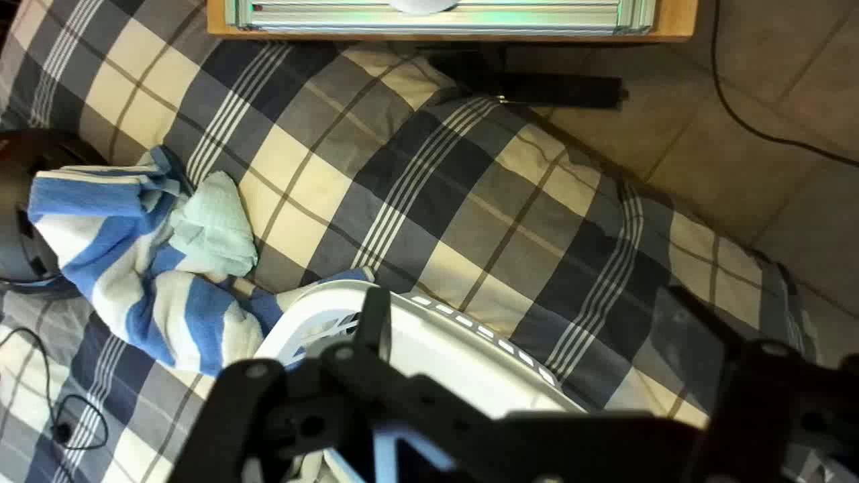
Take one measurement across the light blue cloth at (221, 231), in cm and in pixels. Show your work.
True size ≈ 13.5 cm
Endpoints: (188, 199), (254, 264)
Size in the image = √((254 − 188)² + (264 − 199)²) = 93 px
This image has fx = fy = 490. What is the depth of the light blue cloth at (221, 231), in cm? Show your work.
Distance from the camera = focal length × true size ÷ size in the image = 490 × 13.5 ÷ 93 = 71.1 cm
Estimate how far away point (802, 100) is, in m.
1.066
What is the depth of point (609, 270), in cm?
68.8
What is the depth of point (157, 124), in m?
0.793
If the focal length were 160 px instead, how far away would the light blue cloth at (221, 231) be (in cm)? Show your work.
Distance from the camera = focal length × true size ÷ size in the image = 160 × 13.5 ÷ 93 = 23.2 cm
